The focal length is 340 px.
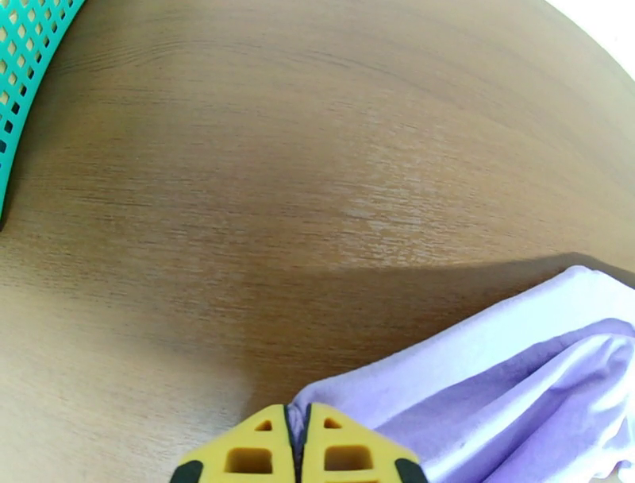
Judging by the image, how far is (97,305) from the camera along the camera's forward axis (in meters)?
0.12

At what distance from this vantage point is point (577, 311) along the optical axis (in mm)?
141

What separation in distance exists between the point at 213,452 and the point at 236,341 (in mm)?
66

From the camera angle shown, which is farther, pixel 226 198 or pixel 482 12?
pixel 482 12

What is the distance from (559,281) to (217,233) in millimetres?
176

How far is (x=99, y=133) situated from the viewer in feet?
0.42

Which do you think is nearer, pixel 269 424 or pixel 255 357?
pixel 269 424

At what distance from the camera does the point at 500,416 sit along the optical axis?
123 mm

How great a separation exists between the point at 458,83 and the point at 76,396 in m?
0.25

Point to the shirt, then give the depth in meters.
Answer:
(492, 398), 0.130 meters

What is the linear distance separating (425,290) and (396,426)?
0.06 m

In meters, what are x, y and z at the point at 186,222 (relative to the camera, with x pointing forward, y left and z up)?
(0.129, 0.048, 0.011)

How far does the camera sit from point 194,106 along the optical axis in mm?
132

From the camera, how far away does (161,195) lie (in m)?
0.13

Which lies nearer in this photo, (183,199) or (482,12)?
(183,199)

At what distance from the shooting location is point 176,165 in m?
0.13

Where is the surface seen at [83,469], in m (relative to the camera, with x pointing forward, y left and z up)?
(0.115, 0.119, -0.117)

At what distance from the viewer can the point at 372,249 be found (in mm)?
136
